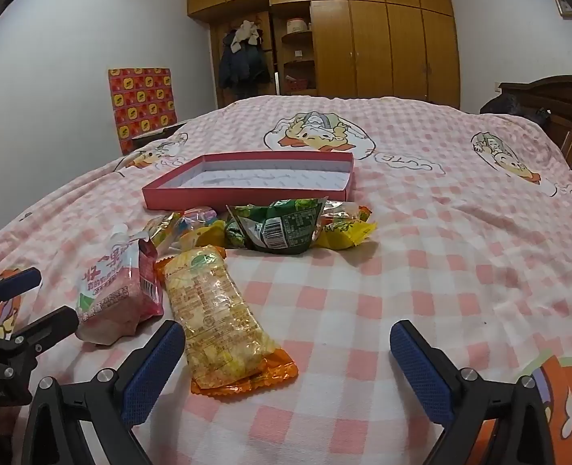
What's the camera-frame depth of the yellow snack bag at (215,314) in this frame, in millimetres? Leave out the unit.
117
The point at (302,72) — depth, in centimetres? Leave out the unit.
262.4
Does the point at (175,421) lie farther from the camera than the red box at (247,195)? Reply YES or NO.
NO
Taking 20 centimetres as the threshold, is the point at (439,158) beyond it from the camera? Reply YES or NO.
YES
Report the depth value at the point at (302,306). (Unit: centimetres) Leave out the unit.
13.8
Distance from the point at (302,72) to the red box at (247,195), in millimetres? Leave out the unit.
3069
